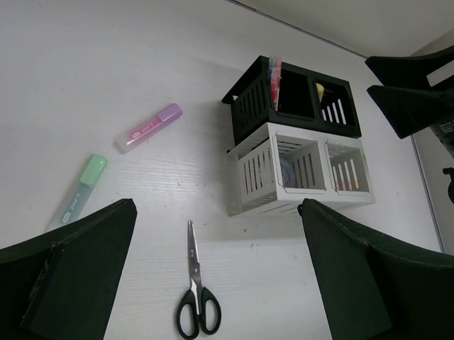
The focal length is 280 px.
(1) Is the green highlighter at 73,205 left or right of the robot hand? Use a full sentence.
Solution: With the gripper as reference, the green highlighter at 73,205 sits to the left.
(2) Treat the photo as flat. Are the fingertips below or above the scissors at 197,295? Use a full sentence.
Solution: In the photo, the fingertips are above the scissors at 197,295.
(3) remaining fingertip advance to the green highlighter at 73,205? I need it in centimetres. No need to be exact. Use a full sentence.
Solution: For the fingertips to be even with the green highlighter at 73,205, the arm must advance 10 centimetres.
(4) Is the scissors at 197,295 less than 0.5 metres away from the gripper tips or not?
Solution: Yes.
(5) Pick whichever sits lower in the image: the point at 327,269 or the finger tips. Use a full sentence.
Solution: In the image, the point at 327,269 appears lower than the finger tips.
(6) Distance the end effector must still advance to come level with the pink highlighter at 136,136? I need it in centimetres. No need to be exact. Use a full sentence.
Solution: The approach depth from the fingertips to the pink highlighter at 136,136 is about 21 centimetres.
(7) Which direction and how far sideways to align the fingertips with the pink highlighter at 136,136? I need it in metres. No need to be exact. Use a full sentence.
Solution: The left/right displacement of the pink highlighter at 136,136 relative to the tool tip is 0.13 metres to the left.
